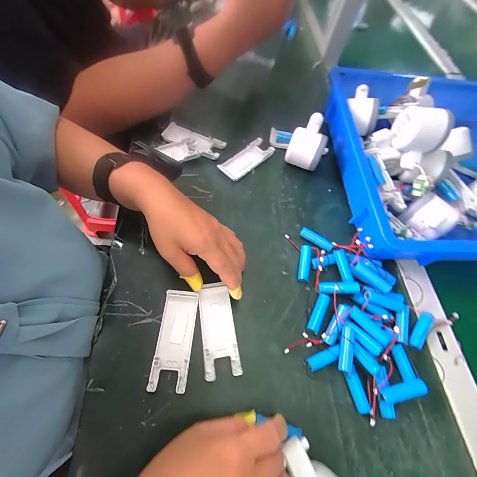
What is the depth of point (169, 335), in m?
0.274
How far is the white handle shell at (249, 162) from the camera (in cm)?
42.2
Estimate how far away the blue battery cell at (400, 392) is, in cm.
26.7
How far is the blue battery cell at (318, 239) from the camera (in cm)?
35.6
